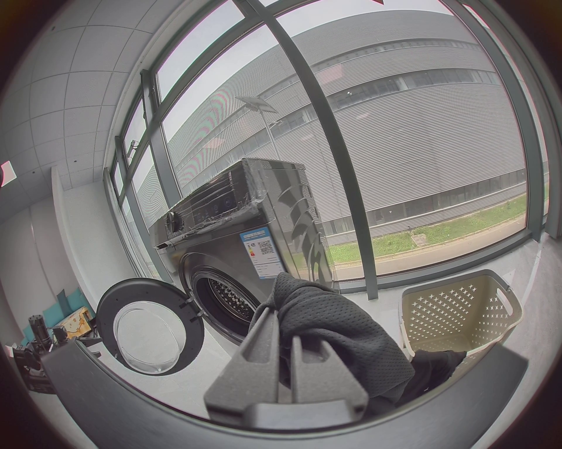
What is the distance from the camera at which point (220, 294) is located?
0.614 m

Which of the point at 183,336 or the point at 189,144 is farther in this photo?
the point at 189,144

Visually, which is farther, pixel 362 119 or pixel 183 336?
pixel 362 119

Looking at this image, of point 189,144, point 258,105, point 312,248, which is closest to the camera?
point 312,248

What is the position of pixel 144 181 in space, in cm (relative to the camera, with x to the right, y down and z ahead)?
(-199.0, -62.9, 169.9)

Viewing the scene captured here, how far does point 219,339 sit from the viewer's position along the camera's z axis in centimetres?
60.8

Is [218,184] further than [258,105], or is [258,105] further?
[258,105]

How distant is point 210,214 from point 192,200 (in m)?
0.076

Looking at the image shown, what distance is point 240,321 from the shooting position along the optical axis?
22.25 inches

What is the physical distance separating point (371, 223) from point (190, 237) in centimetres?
88.4

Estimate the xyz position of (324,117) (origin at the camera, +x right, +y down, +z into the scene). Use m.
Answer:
(0.198, -0.488, 0.588)

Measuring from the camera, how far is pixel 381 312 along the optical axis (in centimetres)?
66.4

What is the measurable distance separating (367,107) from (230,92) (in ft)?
2.986

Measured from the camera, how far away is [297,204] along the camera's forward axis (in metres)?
0.416

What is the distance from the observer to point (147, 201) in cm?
178.5

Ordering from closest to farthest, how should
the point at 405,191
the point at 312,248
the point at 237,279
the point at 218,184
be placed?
the point at 218,184, the point at 237,279, the point at 312,248, the point at 405,191

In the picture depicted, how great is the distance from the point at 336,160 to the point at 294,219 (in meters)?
0.464

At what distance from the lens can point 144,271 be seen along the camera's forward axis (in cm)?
258.4

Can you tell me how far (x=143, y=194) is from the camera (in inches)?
70.90

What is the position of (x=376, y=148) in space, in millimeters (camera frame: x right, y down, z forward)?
(500, -394, 664)

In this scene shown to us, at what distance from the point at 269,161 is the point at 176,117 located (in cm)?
157.8

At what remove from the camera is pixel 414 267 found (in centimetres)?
75.8

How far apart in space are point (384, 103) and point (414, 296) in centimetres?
89.2
